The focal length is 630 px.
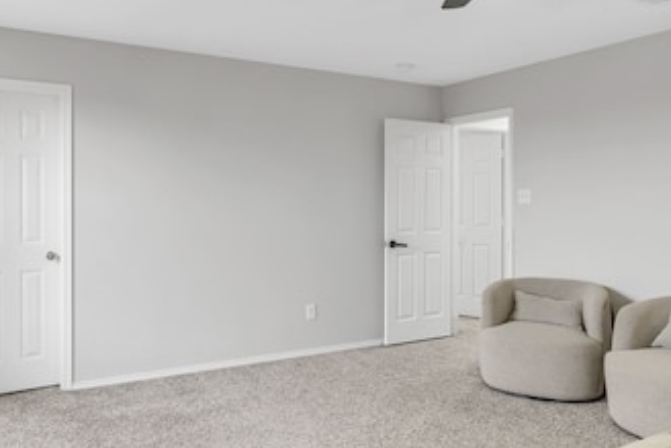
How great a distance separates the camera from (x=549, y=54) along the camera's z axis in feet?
15.9

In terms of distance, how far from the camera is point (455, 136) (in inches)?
241

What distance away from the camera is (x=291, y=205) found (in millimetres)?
5298

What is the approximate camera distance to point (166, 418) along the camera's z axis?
387 cm

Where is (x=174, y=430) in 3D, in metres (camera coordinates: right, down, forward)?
(-0.92, 1.18, 3.66)

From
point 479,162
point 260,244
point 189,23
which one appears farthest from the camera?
point 479,162

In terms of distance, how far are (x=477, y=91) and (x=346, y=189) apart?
153 centimetres

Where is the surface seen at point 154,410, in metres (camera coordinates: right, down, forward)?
(-1.14, 1.17, 4.02)

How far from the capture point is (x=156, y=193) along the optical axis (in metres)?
4.69

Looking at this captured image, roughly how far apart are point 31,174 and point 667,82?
4.39 metres

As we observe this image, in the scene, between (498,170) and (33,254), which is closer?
(33,254)

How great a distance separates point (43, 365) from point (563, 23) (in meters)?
4.21

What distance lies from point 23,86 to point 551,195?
3976 mm

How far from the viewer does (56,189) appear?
14.4ft

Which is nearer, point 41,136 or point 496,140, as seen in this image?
point 41,136

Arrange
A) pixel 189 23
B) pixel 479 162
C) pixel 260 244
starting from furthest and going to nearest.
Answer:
1. pixel 479 162
2. pixel 260 244
3. pixel 189 23

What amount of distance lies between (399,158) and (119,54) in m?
2.56

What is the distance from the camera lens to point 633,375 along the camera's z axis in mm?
3544

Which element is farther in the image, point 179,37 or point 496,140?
point 496,140

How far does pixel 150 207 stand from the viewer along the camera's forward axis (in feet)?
15.3

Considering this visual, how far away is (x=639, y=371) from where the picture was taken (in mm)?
3523

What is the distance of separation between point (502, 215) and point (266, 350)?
11.6ft

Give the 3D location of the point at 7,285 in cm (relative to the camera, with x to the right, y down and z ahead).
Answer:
(-222, 41, 429)
